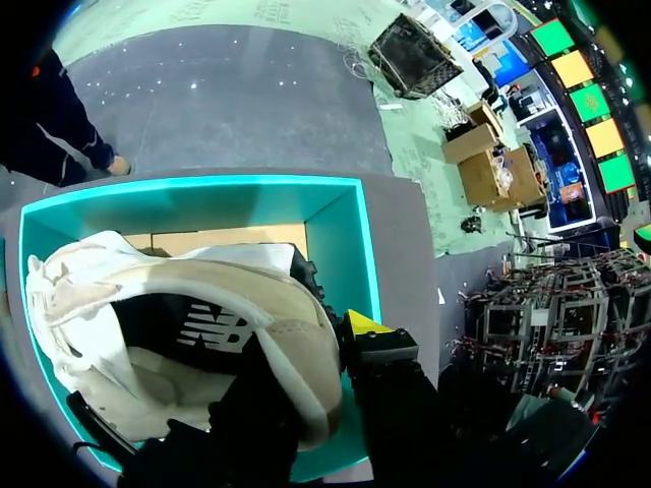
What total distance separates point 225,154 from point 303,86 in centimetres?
77.7

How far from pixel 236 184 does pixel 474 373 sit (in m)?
2.42

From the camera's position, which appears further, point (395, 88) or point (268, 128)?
point (395, 88)

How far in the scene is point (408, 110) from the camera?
68.62 inches

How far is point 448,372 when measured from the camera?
1.48 metres

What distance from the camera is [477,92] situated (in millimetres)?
3194

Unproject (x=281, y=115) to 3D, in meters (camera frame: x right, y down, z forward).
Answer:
(-0.304, -0.734, 1.169)

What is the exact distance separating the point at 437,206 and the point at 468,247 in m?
0.59

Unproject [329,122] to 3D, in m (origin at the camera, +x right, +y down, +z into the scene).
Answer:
(-0.009, -0.747, 1.311)

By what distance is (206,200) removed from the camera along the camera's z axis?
0.15 m

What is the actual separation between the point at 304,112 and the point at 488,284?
8.263 ft

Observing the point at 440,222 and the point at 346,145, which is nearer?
the point at 346,145

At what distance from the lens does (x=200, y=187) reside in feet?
0.42

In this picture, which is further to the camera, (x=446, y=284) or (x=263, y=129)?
(x=446, y=284)

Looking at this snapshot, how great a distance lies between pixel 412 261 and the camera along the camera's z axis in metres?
0.39

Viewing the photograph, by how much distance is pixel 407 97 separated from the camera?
1747 mm

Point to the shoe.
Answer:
(183, 326)

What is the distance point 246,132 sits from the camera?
106.3 cm
